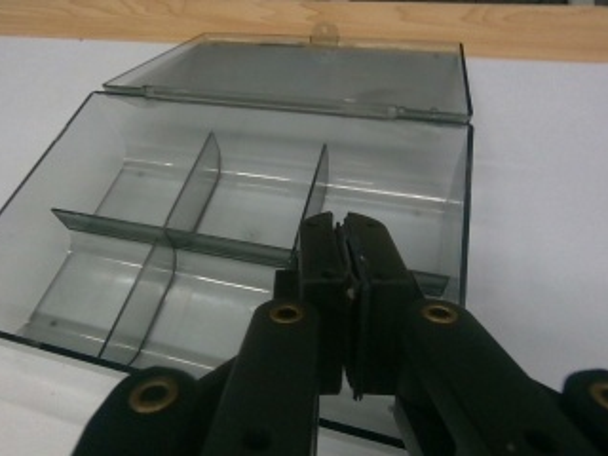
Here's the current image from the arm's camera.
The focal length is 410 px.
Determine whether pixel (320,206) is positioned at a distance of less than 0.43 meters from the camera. Yep
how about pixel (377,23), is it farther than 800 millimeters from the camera Nope
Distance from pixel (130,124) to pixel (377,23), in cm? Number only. 21.3
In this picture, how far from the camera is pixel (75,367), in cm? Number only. 17.5
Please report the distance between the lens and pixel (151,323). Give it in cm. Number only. 18.4
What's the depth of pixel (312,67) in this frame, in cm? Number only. 26.2
